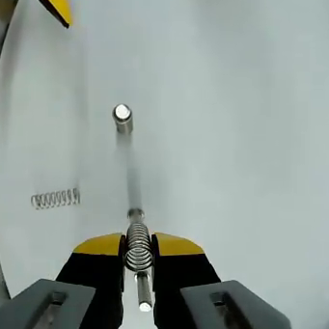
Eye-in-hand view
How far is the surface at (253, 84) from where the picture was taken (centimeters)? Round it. Approx. 24 centimeters.
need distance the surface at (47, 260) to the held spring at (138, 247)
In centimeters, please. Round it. Approx. 15 centimeters.
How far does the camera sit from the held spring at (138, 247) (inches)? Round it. Approx. 4 inches.
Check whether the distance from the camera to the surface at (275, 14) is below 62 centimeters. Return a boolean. True
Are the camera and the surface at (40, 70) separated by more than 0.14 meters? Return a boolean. True
